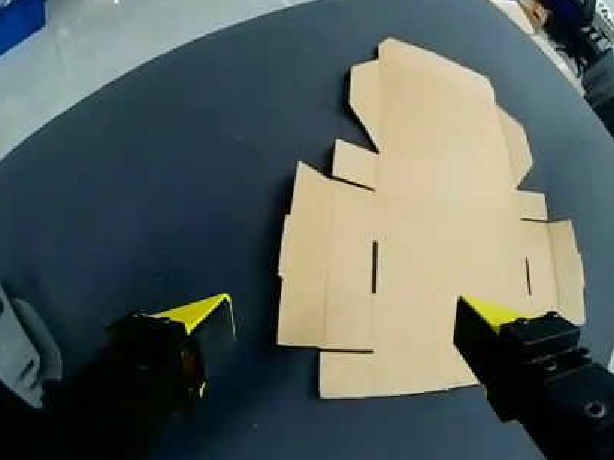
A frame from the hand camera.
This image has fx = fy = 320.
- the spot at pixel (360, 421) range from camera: 21 cm
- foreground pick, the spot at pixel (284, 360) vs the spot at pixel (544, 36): The spot at pixel (284, 360)
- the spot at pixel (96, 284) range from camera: 20 cm
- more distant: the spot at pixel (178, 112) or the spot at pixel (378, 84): The spot at pixel (378, 84)
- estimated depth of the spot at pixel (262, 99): 28 cm
